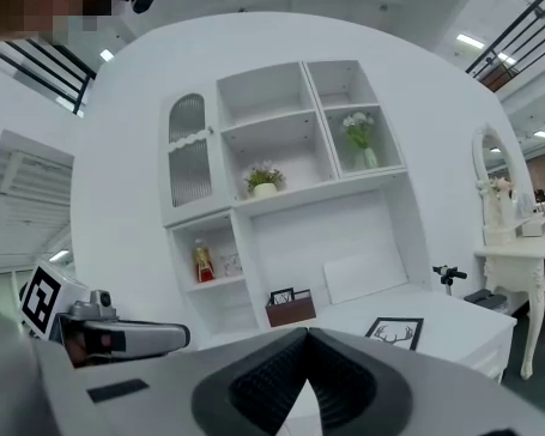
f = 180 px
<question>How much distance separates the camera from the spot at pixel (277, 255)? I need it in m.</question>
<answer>0.867 m</answer>
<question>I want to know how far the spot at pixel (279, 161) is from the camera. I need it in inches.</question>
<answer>36.3 in</answer>
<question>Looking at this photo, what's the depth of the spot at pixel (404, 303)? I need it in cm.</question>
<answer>51.5 cm</answer>
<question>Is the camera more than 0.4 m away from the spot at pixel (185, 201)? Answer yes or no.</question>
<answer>Yes</answer>
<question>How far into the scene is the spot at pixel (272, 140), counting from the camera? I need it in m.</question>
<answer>0.858 m</answer>
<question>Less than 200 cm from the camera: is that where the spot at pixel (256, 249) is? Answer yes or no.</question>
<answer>Yes</answer>
